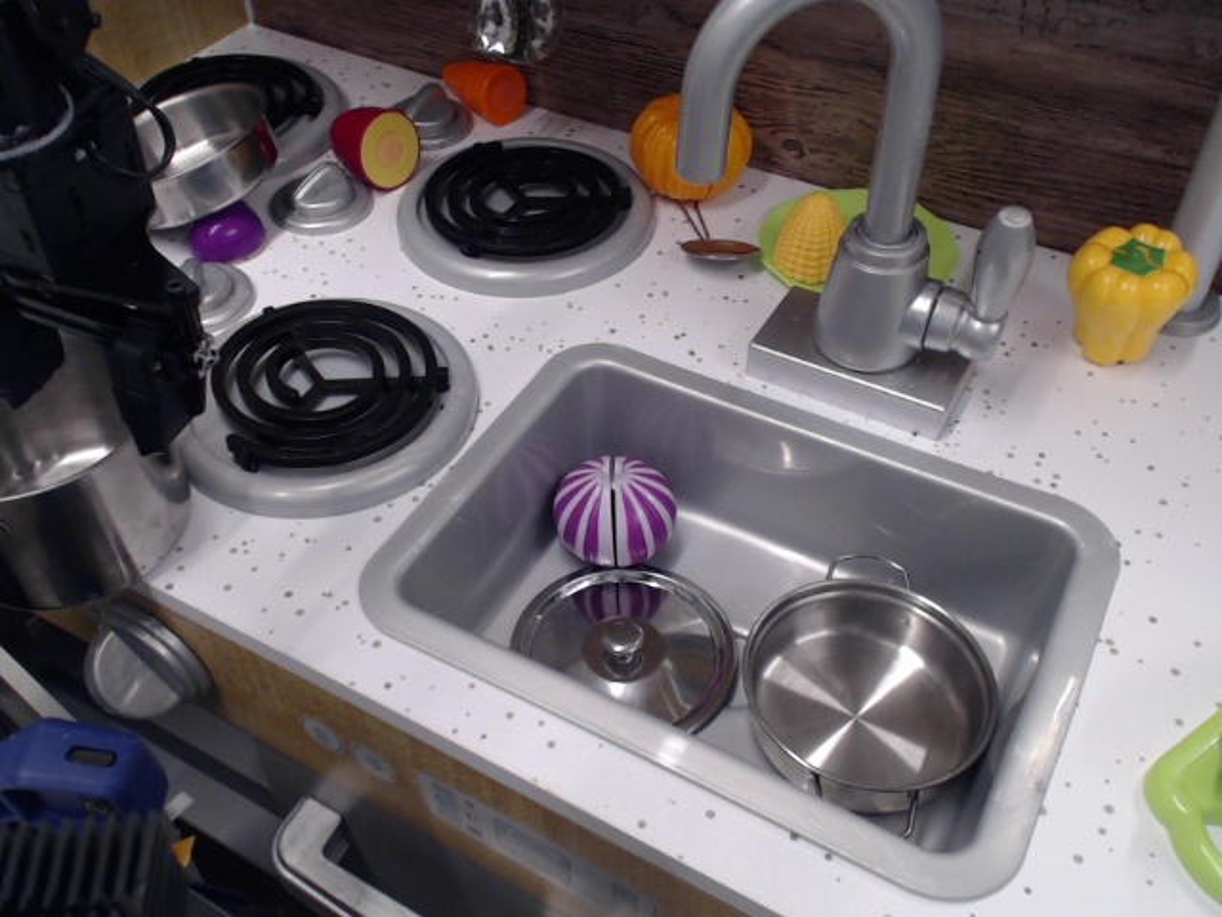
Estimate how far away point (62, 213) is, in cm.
32.2
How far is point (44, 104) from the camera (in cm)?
30.5
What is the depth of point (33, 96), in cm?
29.7
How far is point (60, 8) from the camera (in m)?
0.296
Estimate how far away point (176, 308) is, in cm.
32.7
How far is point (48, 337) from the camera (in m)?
0.390
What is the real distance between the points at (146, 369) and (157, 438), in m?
0.033
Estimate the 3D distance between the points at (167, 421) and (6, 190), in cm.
8.3
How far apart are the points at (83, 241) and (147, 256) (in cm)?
1.8
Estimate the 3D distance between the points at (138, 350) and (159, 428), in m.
0.035
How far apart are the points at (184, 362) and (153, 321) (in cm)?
1.5
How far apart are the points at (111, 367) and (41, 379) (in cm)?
6.6
